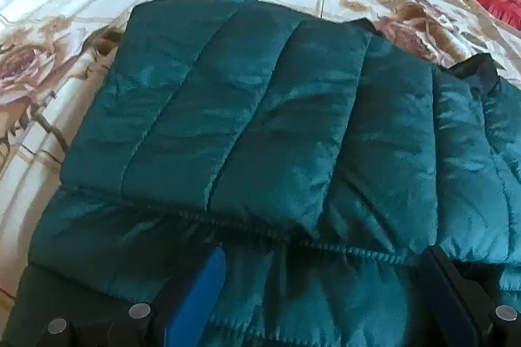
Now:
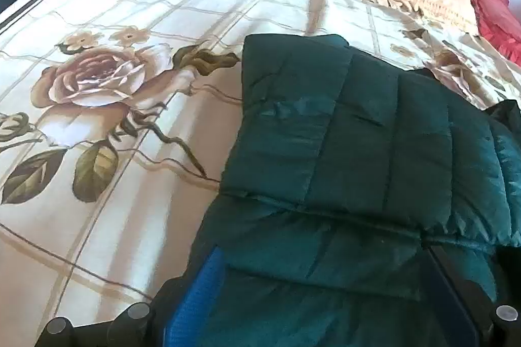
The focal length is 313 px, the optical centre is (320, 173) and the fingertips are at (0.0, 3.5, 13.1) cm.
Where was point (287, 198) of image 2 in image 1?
[108, 191]
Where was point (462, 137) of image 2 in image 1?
[372, 95]
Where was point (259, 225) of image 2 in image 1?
[78, 222]
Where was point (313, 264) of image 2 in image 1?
[117, 269]
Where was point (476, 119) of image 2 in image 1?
[409, 72]
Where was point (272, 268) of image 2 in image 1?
[79, 270]
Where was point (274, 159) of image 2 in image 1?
[100, 144]
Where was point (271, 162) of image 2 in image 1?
[96, 148]
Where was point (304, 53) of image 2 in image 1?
[176, 14]
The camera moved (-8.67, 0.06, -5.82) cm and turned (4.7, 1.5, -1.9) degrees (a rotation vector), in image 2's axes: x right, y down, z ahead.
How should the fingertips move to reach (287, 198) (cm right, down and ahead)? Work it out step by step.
Same point in image 1: (108, 191)
Lens distortion: too large to triangulate
Depth by eye ≈ 17.5 cm
Right of the camera = (x − centre x) × depth ÷ focal length = (287 − 320) × 17.5 ÷ 313 = -1.8 cm
Down from the camera = (y − centre y) × depth ÷ focal length = (198 − 173) × 17.5 ÷ 313 = 1.4 cm
From the fingertips = (right, down, depth) − fingertips = (-1.8, 1.4, 17.5) − (0.0, 3.5, 13.1) = (-1.8, -2.1, 4.4) cm
If I closed now, would that point be between the fingertips? no
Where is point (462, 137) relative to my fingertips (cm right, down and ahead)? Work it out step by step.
Same point in image 1: (372, 95)
Lens distortion: too large to triangulate
Depth by eye ≈ 22.9 cm
Right of the camera ≈ 11.3 cm
Down from the camera ≈ -2.9 cm
From the fingertips = (right, down, depth) − fingertips = (11.3, -2.9, 22.9) − (0.0, 3.5, 13.1) = (11.3, -6.4, 9.8) cm
If I closed now, would that point be between the fingertips? no
